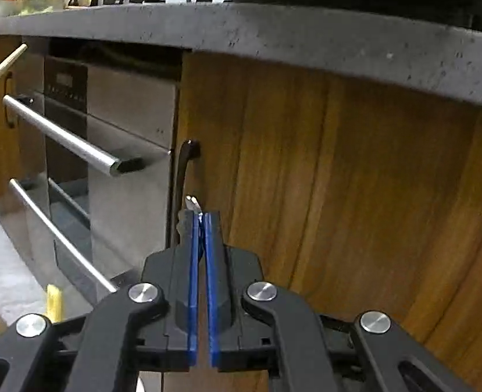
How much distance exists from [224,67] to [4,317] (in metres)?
0.952

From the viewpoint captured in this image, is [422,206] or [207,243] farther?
[422,206]

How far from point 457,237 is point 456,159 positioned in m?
0.057

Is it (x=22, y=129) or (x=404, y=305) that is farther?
(x=22, y=129)

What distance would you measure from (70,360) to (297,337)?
0.050 meters

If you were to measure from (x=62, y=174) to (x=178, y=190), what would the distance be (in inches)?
13.57

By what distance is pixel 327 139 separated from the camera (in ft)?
0.913

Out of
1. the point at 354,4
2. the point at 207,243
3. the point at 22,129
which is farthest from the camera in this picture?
the point at 22,129

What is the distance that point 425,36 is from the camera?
0.184m

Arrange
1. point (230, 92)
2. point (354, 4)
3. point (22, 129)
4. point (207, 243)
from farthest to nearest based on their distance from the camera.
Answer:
point (22, 129), point (230, 92), point (354, 4), point (207, 243)

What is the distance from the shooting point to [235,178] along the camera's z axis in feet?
1.147

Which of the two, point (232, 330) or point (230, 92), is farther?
point (230, 92)

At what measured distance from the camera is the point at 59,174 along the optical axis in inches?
24.62

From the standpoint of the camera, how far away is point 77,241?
25.12 inches

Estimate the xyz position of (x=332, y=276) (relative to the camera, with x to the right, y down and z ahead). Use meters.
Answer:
(0.082, 0.074, 0.309)

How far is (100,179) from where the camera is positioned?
1.697 feet

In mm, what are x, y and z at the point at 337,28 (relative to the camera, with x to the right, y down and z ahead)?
(69, -110, 218)

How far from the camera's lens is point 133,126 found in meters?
0.430

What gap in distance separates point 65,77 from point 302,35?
454 mm

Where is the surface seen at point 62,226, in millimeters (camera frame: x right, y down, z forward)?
(-369, 76, 682)

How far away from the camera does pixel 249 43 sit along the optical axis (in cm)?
26.4

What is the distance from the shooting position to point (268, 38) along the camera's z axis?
0.252 metres

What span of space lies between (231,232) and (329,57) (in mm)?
208
